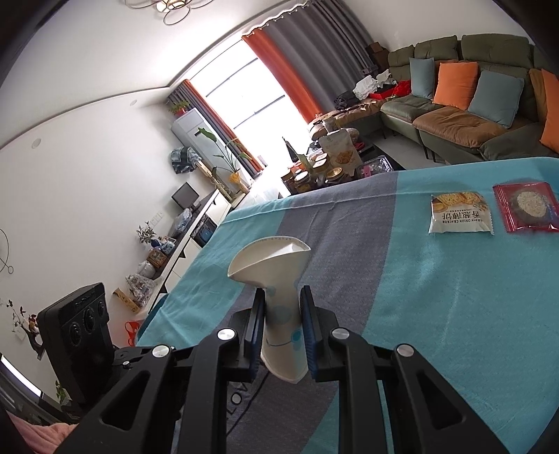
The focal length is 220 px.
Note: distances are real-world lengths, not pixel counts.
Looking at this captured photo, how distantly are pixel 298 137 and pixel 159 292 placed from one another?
126.13 inches

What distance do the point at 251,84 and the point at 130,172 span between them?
2.344 metres

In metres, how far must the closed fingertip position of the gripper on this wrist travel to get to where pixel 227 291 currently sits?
0.163

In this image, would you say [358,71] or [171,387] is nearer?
[171,387]

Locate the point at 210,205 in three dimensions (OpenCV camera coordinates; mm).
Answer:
(-908, -462, 2603)

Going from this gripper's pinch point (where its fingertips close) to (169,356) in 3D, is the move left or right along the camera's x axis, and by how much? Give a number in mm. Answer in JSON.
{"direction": "left", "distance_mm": 42}

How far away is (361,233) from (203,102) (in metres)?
3.743

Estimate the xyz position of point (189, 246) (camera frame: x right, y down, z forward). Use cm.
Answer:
(-93.9, 4.6, 206.4)

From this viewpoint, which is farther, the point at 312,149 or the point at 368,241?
the point at 312,149

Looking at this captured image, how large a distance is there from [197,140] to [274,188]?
59.19 inches

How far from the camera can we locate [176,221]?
2.333 metres

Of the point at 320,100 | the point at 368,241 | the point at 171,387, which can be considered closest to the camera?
the point at 171,387

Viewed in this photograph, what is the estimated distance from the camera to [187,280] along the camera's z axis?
14.66 inches

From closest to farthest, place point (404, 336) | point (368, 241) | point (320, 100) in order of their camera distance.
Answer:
point (404, 336), point (368, 241), point (320, 100)

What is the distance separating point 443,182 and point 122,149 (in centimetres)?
299.8

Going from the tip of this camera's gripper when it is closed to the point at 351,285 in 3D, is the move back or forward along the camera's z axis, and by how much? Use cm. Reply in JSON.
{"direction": "forward", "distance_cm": 3.9}

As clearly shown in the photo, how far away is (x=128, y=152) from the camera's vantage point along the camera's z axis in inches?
79.88

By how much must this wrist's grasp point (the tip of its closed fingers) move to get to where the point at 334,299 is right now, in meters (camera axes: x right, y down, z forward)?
(0.042, 0.012, 0.040)

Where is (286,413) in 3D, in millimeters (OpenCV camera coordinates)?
(4, 123, 118)

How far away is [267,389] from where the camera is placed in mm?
140

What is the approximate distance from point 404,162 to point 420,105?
0.514 metres

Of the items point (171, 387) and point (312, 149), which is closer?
point (171, 387)

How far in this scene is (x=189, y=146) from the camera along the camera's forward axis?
2.751m

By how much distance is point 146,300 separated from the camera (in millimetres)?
1532

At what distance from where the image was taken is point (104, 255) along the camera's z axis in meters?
1.474

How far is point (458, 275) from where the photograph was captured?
11.5 cm

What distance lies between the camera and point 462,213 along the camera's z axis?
12.7cm
